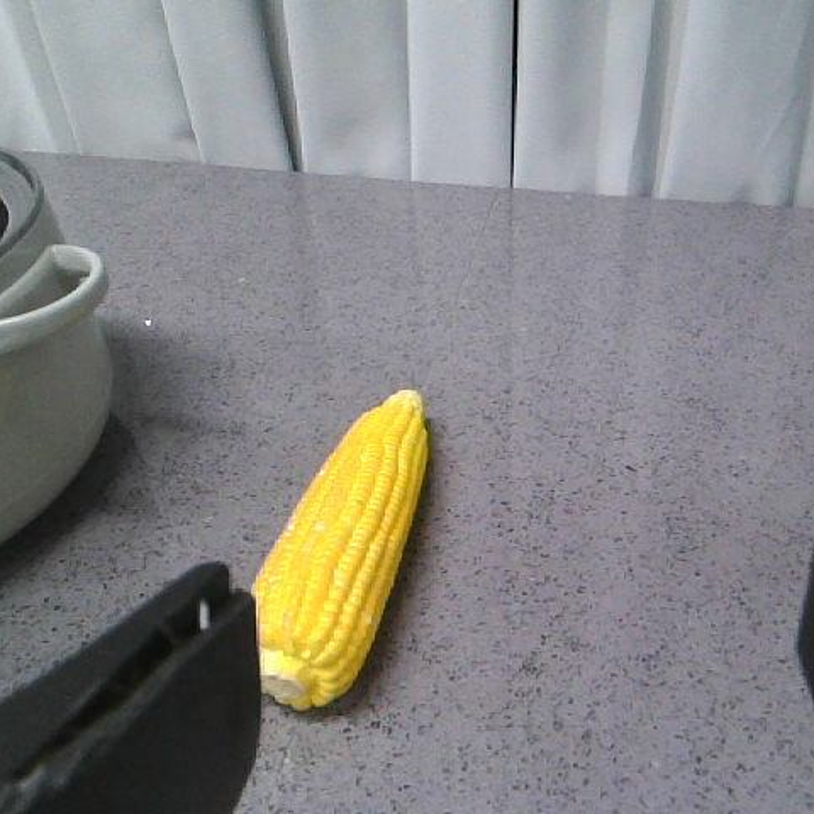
Operator: For a person facing the camera, which one is on their left, the pot side handle or the corn?
Robot: The corn
Operator: Would someone who claims the pot side handle lies left of the image centre be mistaken?
Robot: No
Operator: If you crop this photo from the bottom edge upward, is the pot side handle the last of the two to be cut away, compared with the corn?
Robot: Yes
